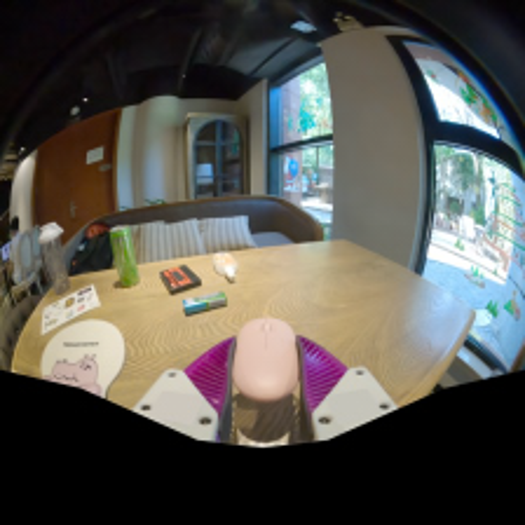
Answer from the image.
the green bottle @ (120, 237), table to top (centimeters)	14.5
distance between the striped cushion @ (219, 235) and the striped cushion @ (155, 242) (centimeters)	40.9
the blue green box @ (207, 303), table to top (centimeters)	2.1
